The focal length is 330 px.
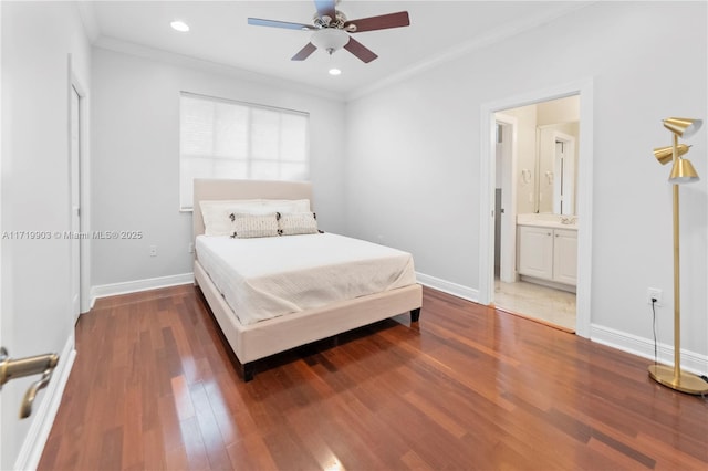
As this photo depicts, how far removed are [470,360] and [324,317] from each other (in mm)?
1046

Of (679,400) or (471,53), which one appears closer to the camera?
(679,400)

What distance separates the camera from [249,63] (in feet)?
12.8

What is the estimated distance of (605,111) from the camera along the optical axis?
7.95 ft

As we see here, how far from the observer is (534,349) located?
2.39 metres

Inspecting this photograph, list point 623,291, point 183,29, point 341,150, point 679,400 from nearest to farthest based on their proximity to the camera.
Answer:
point 679,400, point 623,291, point 183,29, point 341,150

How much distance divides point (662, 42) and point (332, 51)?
89.3 inches

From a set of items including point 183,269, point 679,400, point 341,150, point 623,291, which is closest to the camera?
point 679,400

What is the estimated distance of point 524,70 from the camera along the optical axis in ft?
9.56

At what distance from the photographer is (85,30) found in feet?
9.76

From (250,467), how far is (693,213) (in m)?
2.91

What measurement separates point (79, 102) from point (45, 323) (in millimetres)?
2242

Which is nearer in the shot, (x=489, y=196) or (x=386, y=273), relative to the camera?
(x=386, y=273)

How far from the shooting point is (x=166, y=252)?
386cm

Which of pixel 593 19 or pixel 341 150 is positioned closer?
pixel 593 19

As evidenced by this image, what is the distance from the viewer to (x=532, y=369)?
2.12 meters

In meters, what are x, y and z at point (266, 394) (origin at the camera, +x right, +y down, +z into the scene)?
(-0.50, 0.91, 1.87)

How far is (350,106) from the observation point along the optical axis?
5.16 m

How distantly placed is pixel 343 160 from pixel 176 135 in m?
2.41

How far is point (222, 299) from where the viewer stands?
8.05 ft

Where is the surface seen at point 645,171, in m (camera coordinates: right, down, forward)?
(2.02, -0.44, 2.26)

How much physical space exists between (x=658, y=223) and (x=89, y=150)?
15.4ft

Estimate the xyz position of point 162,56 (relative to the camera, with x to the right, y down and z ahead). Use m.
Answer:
(-2.13, -1.98, 3.63)
